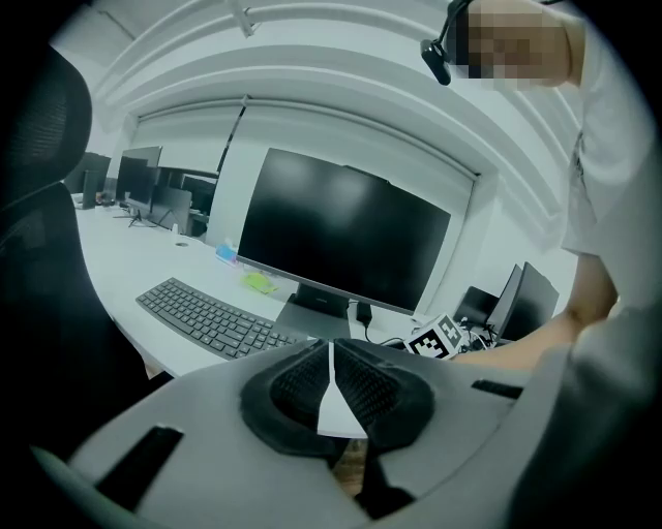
How far into the scene is point (331, 392), counting from the camera?
26.2 cm

I want to know how far point (201, 258) is from the camera.
56.7 cm

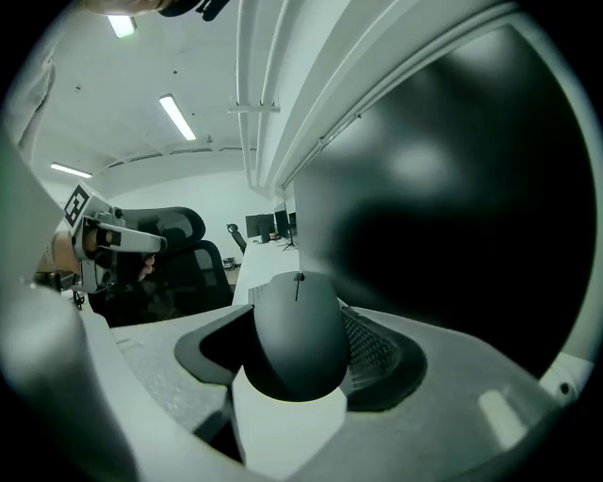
How far into the scene is point (385, 147), counting from the camera?
13.1 cm

I want to know how far point (181, 242) is from the camera.
42.4 cm

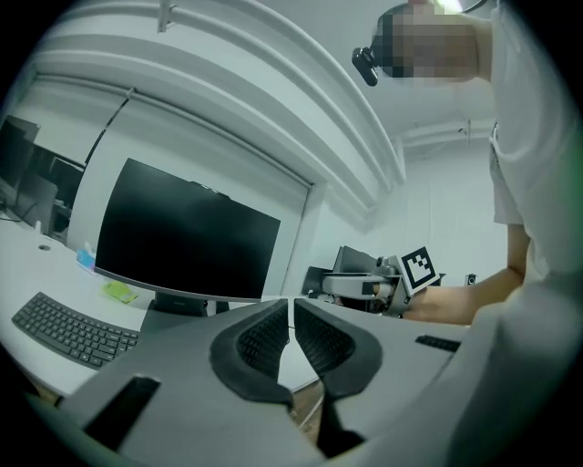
How far into the scene is point (322, 293), counting from the camera?
114.2 cm

I want to know how far point (386, 308) is from the camera.
17.1 cm

